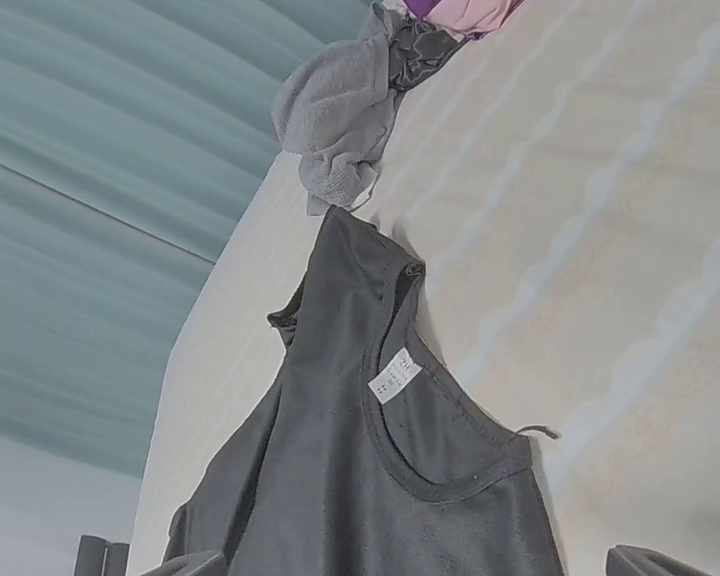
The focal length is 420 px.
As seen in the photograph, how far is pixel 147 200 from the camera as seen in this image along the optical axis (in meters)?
1.611

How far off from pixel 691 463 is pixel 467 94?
1.154ft

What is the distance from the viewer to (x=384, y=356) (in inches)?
11.11

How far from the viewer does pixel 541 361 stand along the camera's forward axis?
0.568 feet

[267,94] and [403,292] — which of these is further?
[267,94]

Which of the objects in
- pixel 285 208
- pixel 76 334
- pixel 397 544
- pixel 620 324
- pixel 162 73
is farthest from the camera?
pixel 76 334

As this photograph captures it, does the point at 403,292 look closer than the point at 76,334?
Yes

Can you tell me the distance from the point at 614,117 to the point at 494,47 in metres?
0.215

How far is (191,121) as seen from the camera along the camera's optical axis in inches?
59.17

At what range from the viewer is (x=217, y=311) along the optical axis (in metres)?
0.966

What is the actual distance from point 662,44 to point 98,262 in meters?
1.980

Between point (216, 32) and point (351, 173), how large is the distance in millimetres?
1313

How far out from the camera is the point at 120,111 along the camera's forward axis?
1426 mm

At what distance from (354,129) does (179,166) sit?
1.323m

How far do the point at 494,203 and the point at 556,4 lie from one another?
0.216 meters

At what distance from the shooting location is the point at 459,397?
8.08 inches

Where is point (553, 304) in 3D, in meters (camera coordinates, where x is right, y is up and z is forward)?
(0.090, -0.006, 0.183)

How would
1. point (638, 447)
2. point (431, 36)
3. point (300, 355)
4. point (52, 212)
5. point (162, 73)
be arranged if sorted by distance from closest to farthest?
point (638, 447) < point (300, 355) < point (431, 36) < point (162, 73) < point (52, 212)

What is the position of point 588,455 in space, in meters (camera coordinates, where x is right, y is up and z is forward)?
(0.085, -0.061, 0.133)

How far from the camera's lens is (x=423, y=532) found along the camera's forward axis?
0.178 meters

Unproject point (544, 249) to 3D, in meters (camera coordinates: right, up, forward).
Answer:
(0.093, 0.022, 0.203)

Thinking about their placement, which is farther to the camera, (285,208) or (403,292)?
(285,208)

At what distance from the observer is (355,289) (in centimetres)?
32.4
